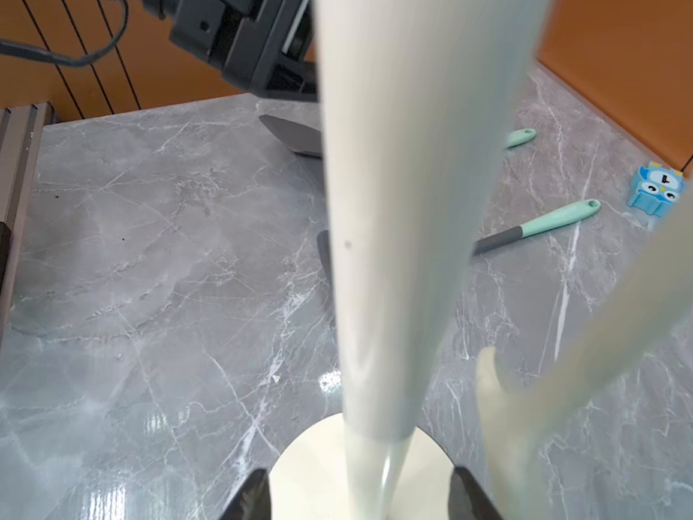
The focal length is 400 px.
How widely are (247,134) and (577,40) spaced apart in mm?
515

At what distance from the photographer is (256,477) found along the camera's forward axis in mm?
91

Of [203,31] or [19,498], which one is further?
[19,498]

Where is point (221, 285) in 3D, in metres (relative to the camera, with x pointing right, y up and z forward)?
(-0.111, -0.021, 0.364)

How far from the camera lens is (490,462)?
0.27 m

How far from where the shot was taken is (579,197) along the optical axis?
0.45 metres

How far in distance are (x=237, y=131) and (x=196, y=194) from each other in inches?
4.42

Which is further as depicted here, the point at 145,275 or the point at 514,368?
the point at 145,275

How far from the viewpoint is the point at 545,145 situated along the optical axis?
0.50 meters

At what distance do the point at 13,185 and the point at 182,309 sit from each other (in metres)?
0.26

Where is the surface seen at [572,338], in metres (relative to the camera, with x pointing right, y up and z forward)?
(0.193, -0.062, 0.336)

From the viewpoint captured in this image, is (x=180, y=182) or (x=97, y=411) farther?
(x=180, y=182)

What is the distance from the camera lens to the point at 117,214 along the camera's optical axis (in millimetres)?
416

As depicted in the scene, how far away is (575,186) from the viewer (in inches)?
17.95

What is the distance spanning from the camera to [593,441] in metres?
0.28

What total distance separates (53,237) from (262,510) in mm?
413

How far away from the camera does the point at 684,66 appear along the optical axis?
1.554 feet

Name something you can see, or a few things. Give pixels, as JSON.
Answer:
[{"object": "pole", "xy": [383, 221]}]
